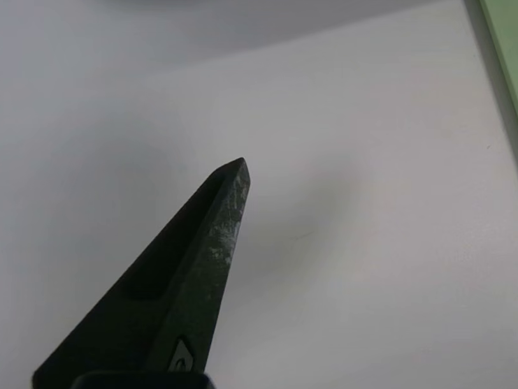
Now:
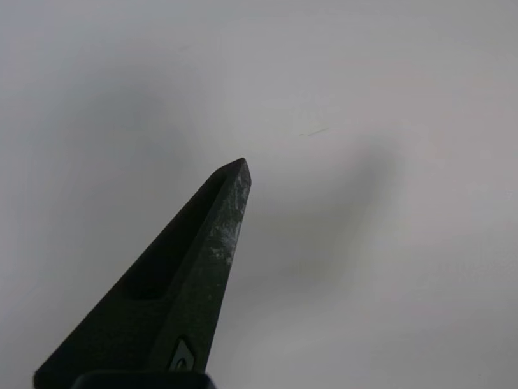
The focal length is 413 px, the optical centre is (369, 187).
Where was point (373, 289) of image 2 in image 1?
[361, 374]
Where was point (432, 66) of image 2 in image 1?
[398, 168]
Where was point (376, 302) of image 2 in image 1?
[365, 386]
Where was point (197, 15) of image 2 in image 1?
[191, 138]
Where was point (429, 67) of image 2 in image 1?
[396, 170]
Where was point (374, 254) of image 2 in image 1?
[360, 342]
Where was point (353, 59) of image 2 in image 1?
[330, 168]
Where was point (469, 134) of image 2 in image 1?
[436, 227]
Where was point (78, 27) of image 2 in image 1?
[86, 156]
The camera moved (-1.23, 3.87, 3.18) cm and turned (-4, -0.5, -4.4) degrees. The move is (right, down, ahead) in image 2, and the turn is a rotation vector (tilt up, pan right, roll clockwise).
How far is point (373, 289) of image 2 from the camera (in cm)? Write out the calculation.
Same point in image 1: (361, 374)
Lens distortion: small
Corrected for the turn = (361, 374) rotated by (4, 0.5, 4.4) degrees = (352, 339)
Parallax in y = 339 - 289 = 50 px
Pixels from centre = 339 - 187 = 152 px
Depth = (focal length * move down - pixels from centre * move ahead) / parallax = (413 * 3.87 - 152 * 3.18) / 50 = (1598.31 - 483.36) / 50 = 1114.95 / 50 = 22.3 cm
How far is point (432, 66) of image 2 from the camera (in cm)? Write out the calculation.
Same point in image 1: (398, 168)
Lens distortion: small
Corrected for the turn = (398, 168) rotated by (4, 0.5, 4.4) degrees = (404, 141)
Parallax in y = 141 - 66 = 75 px
Pixels from centre = 141 - 187 = -46 px
Depth = (focal length * move down - pixels from centre * move ahead) / parallax = (413 * 3.87 - (-46) * 3.18) / 75 = (1598.31 - (-146.28)) / 75 = 1744.59 / 75 = 23.3 cm
